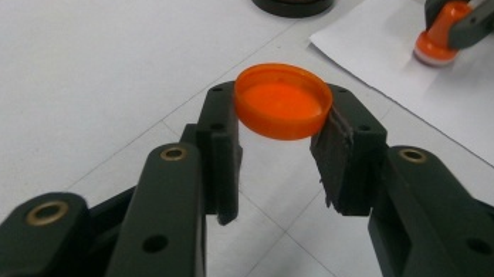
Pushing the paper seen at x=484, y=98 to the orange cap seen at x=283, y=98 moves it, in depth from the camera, closer
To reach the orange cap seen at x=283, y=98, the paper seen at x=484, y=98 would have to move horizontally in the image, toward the left.
